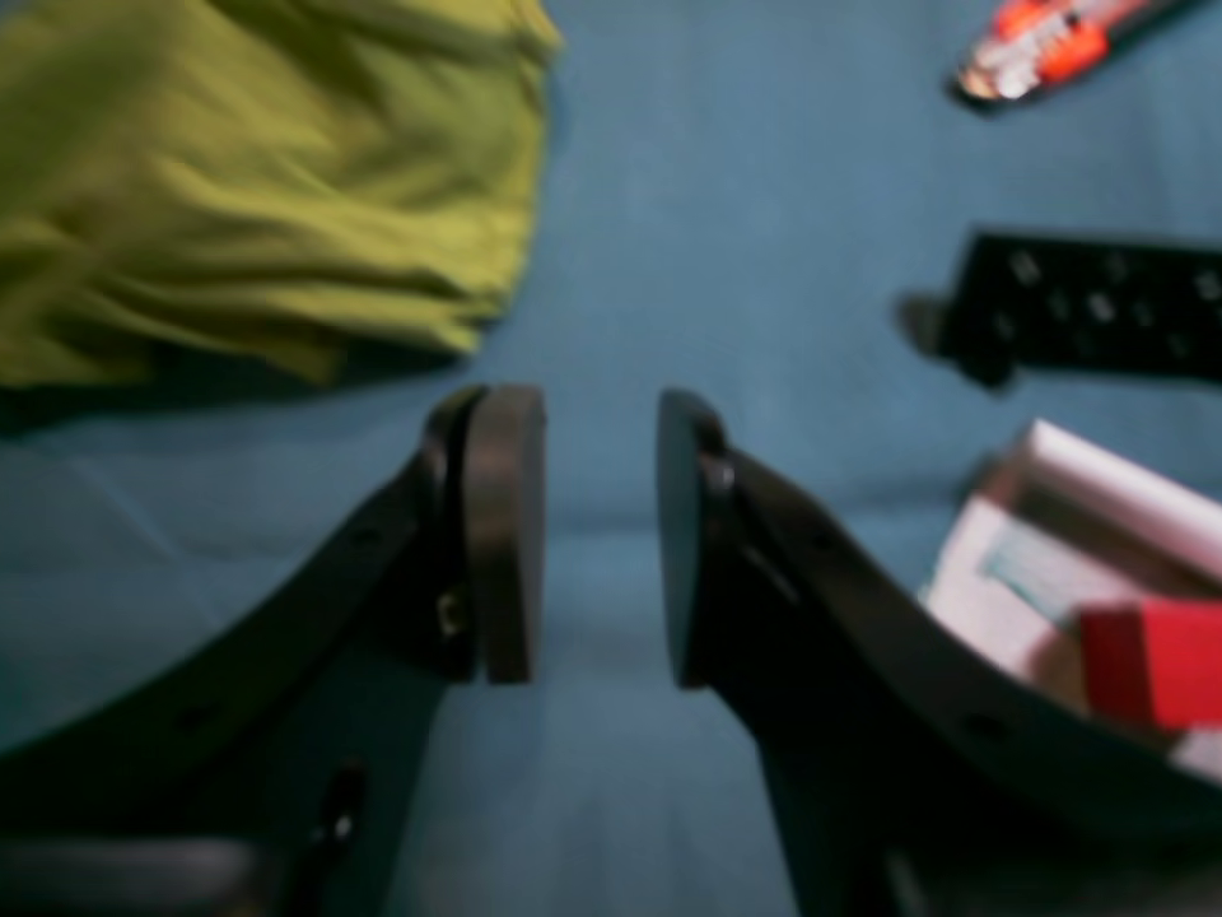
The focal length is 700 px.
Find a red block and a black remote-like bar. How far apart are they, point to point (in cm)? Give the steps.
Red block: pixel (1179, 661), depth ≈ 17.0 cm
Black remote-like bar: pixel (1179, 317), depth ≈ 19.6 cm
Difference in the image plane ≈ 9.3 cm
Depth difference = 19.6 - 17.0 = 2.6 cm
Straight-line distance = sqrt(difference in the image plane^2 + depth difference^2) = sqrt(9.3^2 + 2.6^2) = 9.7 cm
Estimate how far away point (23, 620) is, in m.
0.249
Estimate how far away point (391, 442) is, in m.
0.246
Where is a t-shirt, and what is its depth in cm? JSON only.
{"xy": [159, 190], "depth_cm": 19.9}
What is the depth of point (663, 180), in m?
0.251
